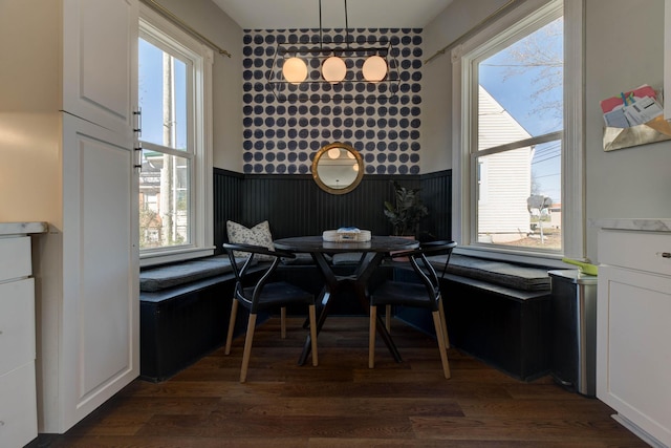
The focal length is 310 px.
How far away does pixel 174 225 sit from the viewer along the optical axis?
2.67m

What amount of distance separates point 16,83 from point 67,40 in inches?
10.4

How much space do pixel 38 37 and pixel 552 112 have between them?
290 centimetres

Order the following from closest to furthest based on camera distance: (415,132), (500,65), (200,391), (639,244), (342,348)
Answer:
1. (639,244)
2. (200,391)
3. (342,348)
4. (500,65)
5. (415,132)

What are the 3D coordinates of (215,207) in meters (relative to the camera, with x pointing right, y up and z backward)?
(-1.18, 0.16, -3.09)

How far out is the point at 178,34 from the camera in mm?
2572

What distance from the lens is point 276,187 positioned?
3.52 m

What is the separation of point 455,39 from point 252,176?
2.44 meters

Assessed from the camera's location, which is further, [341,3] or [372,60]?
[341,3]

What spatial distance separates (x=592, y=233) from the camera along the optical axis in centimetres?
196

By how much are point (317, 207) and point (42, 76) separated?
2.52 metres

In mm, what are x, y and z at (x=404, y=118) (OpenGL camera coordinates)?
(752, 1160, -3447)

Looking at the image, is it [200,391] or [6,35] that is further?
[200,391]

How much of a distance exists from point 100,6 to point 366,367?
7.60 ft

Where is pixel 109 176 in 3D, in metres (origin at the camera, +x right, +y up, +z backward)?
(-1.06, 0.22, -1.47)

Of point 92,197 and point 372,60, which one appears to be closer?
point 92,197

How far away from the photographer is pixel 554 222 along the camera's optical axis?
2.23 m

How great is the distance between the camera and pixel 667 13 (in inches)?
49.8

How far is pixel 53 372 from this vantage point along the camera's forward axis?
122 cm

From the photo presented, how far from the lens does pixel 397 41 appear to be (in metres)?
3.41

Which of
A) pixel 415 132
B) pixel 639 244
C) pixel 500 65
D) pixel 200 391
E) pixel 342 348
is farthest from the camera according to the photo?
pixel 415 132

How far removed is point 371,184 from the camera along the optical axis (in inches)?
139

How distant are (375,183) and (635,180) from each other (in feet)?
7.13
